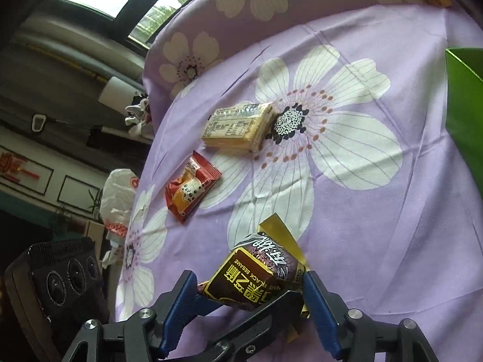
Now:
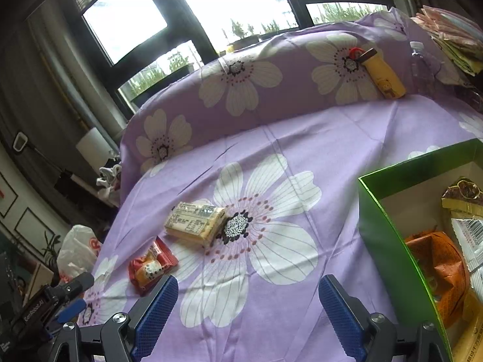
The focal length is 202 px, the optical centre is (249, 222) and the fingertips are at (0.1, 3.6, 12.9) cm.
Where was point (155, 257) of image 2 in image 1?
[194, 175]
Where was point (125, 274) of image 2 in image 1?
[163, 202]
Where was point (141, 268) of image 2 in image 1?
[178, 190]
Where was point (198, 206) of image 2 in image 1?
[239, 107]
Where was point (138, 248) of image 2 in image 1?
[174, 170]
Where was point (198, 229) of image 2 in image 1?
[241, 131]
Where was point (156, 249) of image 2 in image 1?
[193, 165]
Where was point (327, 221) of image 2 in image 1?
[406, 111]
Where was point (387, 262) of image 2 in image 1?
out of view
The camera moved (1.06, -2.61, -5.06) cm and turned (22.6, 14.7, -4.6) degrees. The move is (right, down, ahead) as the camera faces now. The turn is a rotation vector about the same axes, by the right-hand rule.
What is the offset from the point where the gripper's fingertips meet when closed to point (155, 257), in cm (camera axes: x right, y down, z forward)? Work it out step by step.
Match in image 1: (194, 175)
Lens distortion: too large to triangulate
Depth ≈ 27.1 cm
Right of the camera ≈ -13.8 cm
Down from the camera ≈ 5.2 cm
Offset = (right, down, depth) − fingertips = (-13.8, 5.2, 27.1) − (0.1, 3.6, 12.9) = (-13.9, 1.6, 14.2) cm
Between the fingers? no
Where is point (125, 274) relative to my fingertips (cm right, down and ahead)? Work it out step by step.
Match in image 1: (163, 202)
Lens distortion: too large to triangulate
Depth ≈ 28.6 cm
Right of the camera ≈ -20.9 cm
Down from the camera ≈ 8.8 cm
Offset = (right, down, depth) − fingertips = (-20.9, 8.8, 28.6) − (0.1, 3.6, 12.9) = (-21.0, 5.2, 15.7) cm
Between the fingers? no
